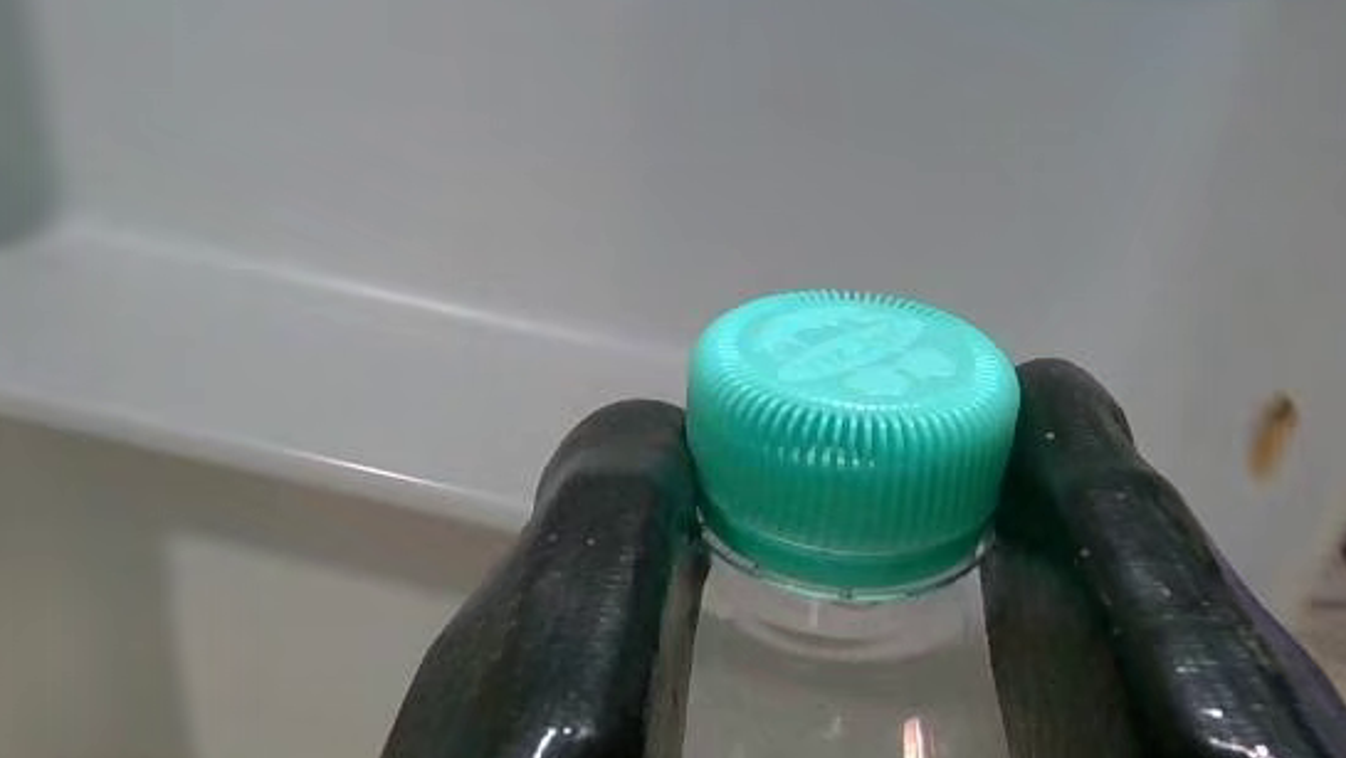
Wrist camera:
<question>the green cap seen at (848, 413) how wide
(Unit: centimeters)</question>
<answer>2.8 cm</answer>
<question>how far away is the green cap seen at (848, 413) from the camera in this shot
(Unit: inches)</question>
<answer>3.1 in</answer>
